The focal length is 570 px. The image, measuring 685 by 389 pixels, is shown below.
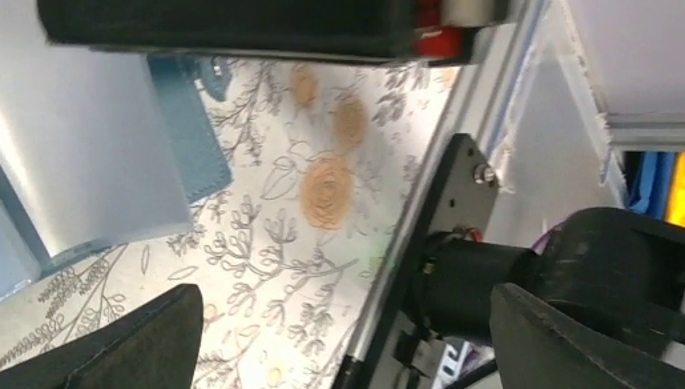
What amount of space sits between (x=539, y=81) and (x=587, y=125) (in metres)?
0.134

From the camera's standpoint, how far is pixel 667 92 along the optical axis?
583 millimetres

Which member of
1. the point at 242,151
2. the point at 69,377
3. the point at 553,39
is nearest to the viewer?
the point at 69,377

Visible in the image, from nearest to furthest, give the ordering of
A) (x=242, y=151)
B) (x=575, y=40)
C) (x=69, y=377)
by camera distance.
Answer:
(x=69, y=377) < (x=242, y=151) < (x=575, y=40)

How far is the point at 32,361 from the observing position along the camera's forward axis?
0.092 meters

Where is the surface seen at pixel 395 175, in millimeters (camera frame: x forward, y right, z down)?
(346, 32, -11)

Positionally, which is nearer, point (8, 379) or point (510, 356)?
point (8, 379)

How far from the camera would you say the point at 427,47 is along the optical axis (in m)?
0.121

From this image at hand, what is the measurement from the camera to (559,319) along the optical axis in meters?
0.111

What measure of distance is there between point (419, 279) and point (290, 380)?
0.335 ft

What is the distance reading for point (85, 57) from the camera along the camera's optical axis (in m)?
0.203

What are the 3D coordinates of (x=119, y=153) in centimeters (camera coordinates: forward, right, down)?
(21.4, -8.3, -1.5)

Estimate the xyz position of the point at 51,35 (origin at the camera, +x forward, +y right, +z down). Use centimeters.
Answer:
(13.0, -6.5, -3.5)

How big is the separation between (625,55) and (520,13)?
171mm

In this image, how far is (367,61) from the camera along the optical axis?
0.121 m

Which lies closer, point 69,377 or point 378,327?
point 69,377

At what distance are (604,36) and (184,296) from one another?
532 millimetres

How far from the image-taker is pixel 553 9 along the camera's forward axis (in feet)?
1.650

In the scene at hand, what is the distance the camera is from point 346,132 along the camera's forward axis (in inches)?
12.23

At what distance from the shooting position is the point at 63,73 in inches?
7.79

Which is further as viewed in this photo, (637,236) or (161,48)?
(637,236)

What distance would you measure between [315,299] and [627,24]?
0.413m
